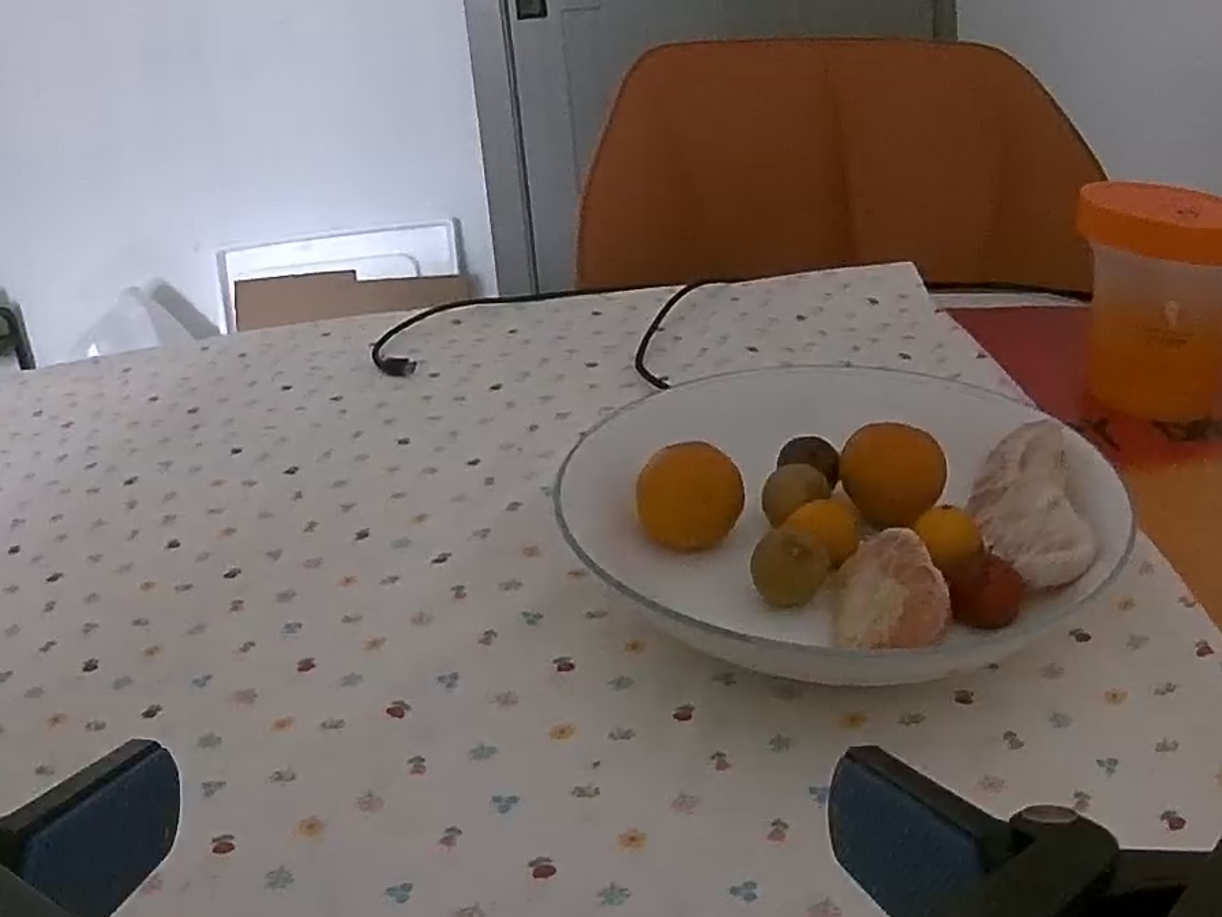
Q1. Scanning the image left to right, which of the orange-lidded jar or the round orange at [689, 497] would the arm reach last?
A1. the orange-lidded jar

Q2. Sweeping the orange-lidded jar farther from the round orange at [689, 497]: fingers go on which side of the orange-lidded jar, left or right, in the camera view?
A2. left

